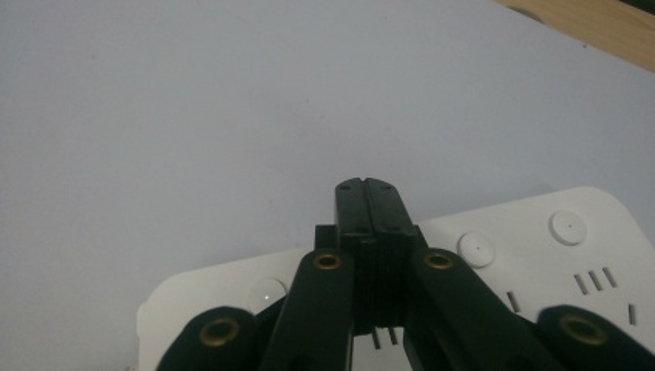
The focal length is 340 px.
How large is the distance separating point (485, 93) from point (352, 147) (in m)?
0.09

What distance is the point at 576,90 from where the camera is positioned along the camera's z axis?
0.21 meters

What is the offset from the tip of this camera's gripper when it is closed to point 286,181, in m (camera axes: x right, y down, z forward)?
(-0.030, -0.008, 0.067)

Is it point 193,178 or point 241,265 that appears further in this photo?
point 193,178

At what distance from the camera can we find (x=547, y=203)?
0.470 feet

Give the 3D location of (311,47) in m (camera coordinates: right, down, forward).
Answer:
(-0.010, -0.091, 0.220)

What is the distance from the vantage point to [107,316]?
0.15 meters

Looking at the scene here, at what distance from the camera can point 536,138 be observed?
19.5 centimetres

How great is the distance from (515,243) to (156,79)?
0.21m

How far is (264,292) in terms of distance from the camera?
124mm

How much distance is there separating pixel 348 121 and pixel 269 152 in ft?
0.16

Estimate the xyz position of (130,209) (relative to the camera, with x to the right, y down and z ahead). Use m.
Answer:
(-0.100, 0.012, 0.170)

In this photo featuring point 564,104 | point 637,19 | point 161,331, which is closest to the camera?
point 161,331

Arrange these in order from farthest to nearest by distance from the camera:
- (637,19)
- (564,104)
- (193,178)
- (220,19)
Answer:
(637,19) → (220,19) → (564,104) → (193,178)

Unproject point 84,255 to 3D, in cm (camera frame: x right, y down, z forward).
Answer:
(-11.6, 3.4, 15.9)

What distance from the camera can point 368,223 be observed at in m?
0.08

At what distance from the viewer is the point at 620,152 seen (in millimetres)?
192

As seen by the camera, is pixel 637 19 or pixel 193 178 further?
pixel 637 19

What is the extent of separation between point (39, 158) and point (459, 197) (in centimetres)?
22.7

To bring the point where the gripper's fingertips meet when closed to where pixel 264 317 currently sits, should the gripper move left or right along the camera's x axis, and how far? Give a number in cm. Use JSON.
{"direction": "left", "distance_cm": 2.1}

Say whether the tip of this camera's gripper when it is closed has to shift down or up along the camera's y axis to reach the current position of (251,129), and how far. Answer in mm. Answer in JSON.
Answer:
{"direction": "up", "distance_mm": 39}

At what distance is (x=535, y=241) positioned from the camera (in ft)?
0.45

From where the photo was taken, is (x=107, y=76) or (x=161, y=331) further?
(x=107, y=76)

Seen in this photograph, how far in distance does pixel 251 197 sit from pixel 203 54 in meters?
0.11

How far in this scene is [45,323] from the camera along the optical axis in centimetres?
14.6

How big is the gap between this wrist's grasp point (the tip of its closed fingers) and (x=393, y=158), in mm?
82

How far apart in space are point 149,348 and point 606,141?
0.25 meters
